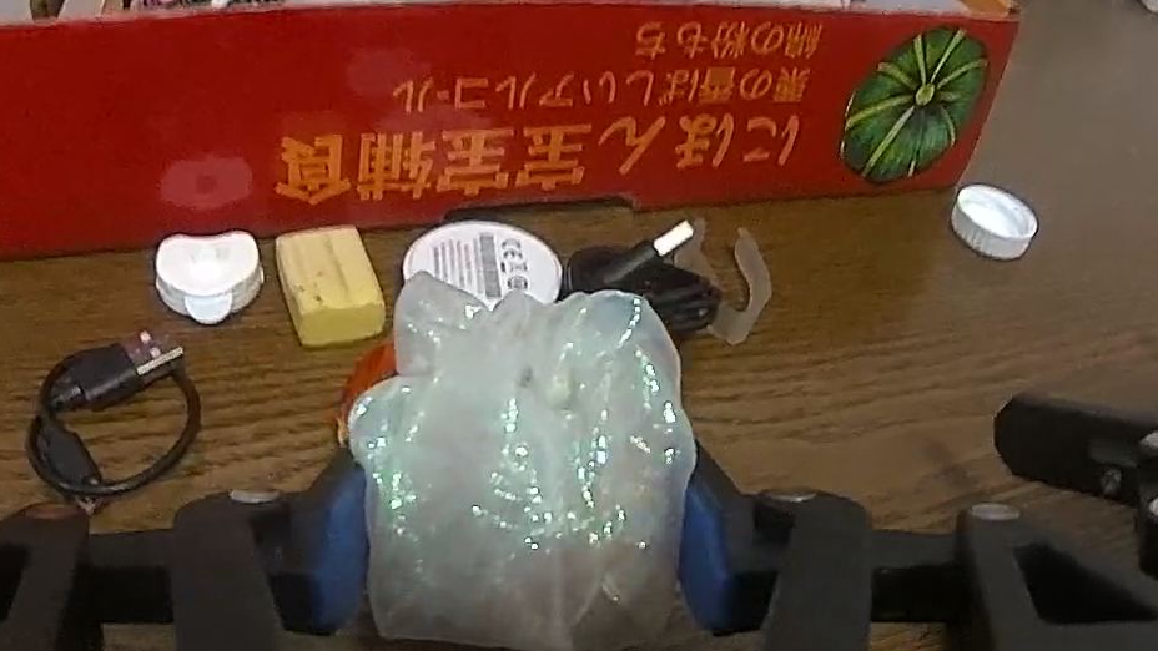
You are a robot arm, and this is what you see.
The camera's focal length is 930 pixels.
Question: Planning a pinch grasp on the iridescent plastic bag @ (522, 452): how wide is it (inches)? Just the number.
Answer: 1.8

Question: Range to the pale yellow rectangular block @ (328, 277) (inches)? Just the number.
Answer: 8.7

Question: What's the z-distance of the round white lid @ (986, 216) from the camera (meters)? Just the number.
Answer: 0.289

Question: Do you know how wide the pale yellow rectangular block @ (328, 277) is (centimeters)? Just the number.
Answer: 2.3

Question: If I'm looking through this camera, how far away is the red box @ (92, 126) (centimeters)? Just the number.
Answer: 21.3

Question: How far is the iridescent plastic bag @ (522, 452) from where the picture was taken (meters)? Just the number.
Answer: 0.124

